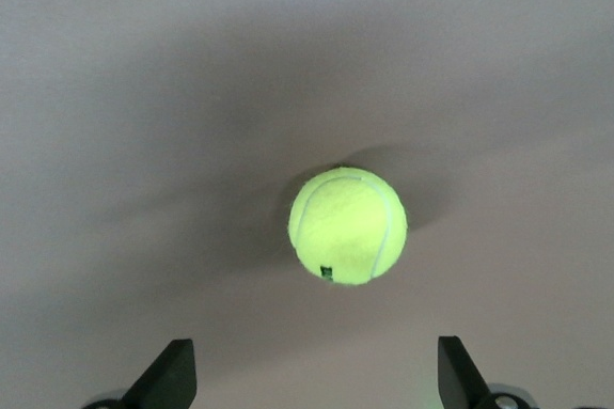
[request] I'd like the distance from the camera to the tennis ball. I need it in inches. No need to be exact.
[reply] 8 inches
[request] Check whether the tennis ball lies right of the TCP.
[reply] yes
